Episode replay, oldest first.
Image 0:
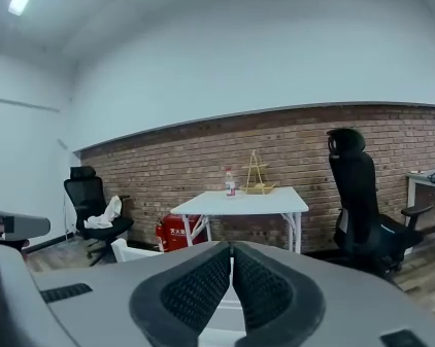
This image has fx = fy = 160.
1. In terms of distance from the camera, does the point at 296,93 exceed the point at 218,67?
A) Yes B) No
B) No
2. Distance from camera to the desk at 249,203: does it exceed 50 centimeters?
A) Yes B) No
A) Yes
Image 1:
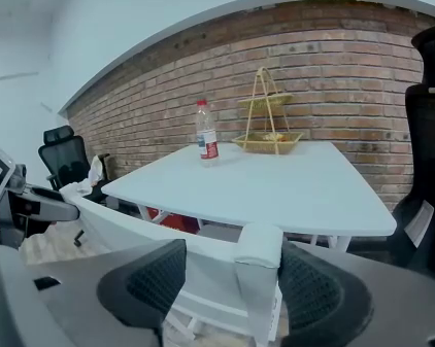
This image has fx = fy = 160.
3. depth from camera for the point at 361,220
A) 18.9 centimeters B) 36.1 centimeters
A) 18.9 centimeters
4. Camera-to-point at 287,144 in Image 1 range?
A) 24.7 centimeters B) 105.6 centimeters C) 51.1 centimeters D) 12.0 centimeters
C) 51.1 centimeters
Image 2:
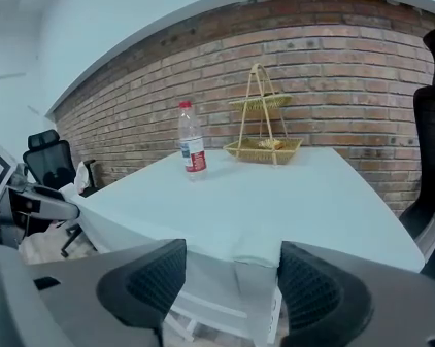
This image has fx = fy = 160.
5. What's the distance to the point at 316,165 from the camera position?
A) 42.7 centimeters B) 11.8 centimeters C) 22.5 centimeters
A) 42.7 centimeters
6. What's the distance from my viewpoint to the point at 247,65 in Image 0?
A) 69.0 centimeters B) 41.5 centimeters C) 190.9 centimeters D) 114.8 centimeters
D) 114.8 centimeters
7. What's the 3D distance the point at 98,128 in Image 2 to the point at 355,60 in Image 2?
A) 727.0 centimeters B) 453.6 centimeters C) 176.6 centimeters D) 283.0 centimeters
C) 176.6 centimeters
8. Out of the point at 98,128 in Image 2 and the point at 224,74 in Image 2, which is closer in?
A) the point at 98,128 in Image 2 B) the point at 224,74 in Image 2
B) the point at 224,74 in Image 2
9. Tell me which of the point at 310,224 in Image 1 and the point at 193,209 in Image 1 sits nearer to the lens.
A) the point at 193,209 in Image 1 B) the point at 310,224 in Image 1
B) the point at 310,224 in Image 1
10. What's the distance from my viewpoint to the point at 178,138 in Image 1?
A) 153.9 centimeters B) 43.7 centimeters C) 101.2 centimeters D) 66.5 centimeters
C) 101.2 centimeters
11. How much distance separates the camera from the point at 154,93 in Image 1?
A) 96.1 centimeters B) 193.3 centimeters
A) 96.1 centimeters
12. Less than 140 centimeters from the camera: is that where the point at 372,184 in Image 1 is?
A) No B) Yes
B) Yes
